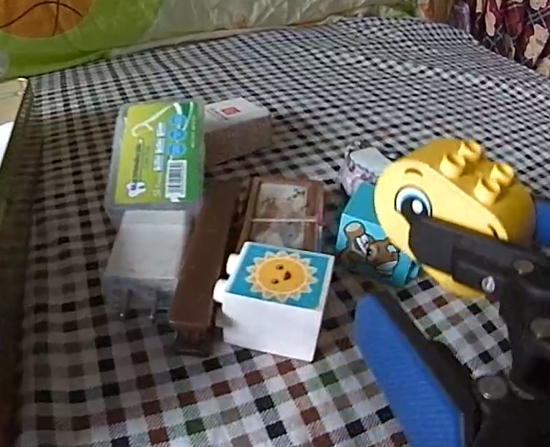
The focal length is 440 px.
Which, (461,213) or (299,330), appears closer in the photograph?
(461,213)

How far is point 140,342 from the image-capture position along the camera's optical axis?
0.573 feet

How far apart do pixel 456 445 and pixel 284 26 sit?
57.2 centimetres

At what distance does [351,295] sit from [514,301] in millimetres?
98

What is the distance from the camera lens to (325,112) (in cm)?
36.1

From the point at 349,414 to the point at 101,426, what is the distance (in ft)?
0.298

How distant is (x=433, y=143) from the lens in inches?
6.33

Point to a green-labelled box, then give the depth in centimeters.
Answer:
(160, 157), 22.6 centimeters

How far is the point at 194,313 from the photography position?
6.39 inches

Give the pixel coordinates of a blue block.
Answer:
(369, 247)

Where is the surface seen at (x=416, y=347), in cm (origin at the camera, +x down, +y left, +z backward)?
(2.8, -3.3, -9.3)

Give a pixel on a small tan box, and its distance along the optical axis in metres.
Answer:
(236,125), 0.285 metres

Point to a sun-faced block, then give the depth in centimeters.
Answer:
(279, 298), 16.0 centimeters

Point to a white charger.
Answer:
[146,254]

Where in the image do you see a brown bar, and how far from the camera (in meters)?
[207,262], 0.183 meters

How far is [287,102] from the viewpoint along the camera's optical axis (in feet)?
1.223

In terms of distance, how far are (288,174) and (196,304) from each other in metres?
0.139

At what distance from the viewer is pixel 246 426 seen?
0.149 metres

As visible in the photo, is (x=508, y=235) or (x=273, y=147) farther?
(x=273, y=147)

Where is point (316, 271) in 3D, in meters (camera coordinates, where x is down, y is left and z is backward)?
(0.019, -0.016, -0.171)

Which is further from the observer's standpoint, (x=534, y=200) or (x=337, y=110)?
(x=337, y=110)

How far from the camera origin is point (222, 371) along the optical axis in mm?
167

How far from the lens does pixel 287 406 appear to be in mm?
157
